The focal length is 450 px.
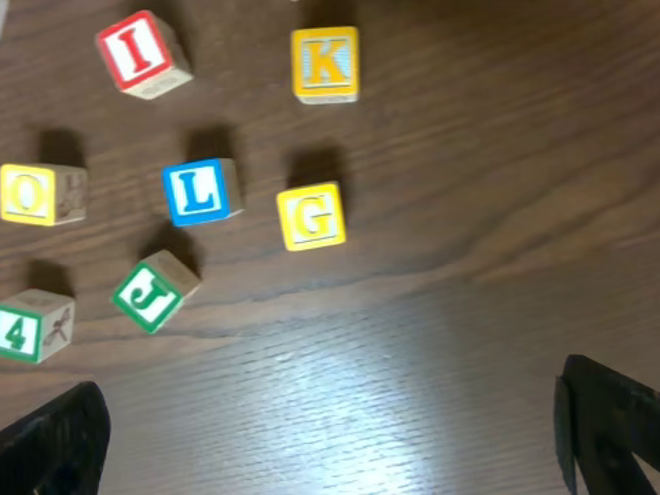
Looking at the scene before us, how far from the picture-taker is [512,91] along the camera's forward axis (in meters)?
0.236

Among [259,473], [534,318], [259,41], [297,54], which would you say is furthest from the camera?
[259,473]

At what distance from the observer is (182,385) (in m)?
0.274

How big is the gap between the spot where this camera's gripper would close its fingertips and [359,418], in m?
0.192

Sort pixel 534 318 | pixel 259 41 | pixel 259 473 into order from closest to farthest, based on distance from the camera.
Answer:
pixel 259 41
pixel 534 318
pixel 259 473

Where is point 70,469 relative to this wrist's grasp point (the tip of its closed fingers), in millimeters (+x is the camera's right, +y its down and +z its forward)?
(-47, 8, -12)

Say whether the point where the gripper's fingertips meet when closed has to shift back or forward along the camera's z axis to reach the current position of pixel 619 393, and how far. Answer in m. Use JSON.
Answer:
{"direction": "back", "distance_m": 0.018}

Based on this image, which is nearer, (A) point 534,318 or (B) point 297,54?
(B) point 297,54

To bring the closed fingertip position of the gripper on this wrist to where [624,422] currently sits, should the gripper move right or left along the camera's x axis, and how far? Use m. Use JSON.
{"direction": "right", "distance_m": 0.052}

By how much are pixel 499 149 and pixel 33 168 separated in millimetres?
244

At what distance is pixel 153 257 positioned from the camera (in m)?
0.240

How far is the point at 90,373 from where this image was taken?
0.276 meters

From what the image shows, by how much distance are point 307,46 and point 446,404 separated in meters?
0.214

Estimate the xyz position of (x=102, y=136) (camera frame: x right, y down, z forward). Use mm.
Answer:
(-129, -63, 249)

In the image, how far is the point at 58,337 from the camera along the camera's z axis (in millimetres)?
257

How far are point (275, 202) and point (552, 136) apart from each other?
153 millimetres

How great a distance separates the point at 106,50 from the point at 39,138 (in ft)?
0.257

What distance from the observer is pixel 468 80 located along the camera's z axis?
235 mm

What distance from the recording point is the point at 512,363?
0.860 ft

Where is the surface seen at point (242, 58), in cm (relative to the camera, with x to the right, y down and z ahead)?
(-4.7, -10.2, 23.8)

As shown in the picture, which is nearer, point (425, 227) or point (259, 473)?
point (425, 227)

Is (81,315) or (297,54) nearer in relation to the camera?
(297,54)

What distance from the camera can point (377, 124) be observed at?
241 mm

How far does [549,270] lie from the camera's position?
251 millimetres

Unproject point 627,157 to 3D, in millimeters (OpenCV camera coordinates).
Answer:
(158, -48, 239)

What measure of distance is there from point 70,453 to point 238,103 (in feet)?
0.651

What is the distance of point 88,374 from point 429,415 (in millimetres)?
213
